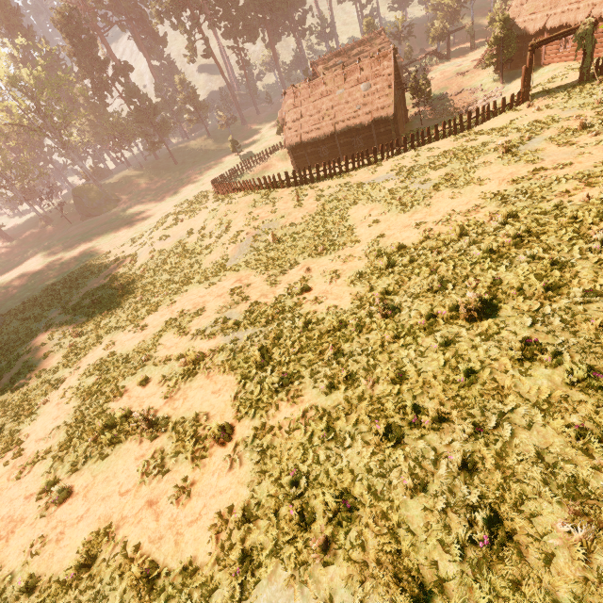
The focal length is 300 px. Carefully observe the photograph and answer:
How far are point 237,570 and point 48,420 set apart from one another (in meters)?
12.5

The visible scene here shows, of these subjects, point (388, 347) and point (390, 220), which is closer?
point (388, 347)

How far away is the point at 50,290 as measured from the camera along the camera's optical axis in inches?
1166

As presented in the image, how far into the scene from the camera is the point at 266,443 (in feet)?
25.6

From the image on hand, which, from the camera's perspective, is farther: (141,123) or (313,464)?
(141,123)

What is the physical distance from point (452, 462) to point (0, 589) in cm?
1156

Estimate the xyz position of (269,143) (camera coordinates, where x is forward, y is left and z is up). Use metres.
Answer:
(49.56, 5.19, 25.94)

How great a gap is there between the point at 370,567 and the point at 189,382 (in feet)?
28.9

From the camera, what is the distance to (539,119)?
19.6m

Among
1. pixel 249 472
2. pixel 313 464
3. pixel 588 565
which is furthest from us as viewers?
pixel 249 472

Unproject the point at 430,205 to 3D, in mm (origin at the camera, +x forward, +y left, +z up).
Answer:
(16438, -7012, 5214)

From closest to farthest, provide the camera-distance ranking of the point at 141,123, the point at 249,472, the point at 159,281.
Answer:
1. the point at 249,472
2. the point at 159,281
3. the point at 141,123

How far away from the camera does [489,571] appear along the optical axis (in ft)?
13.3

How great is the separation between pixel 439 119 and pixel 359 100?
394 inches

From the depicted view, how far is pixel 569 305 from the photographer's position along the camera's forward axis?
722 cm

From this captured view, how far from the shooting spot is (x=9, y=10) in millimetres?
60188

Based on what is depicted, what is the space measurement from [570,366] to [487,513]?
3.55m

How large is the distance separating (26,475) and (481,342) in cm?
1570

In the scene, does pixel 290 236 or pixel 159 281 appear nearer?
pixel 290 236

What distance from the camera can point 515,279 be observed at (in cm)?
899

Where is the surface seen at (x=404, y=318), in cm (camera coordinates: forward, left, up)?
(975, -334, -56)

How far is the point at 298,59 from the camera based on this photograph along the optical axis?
2849 inches

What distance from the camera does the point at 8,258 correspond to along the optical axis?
50.0 meters
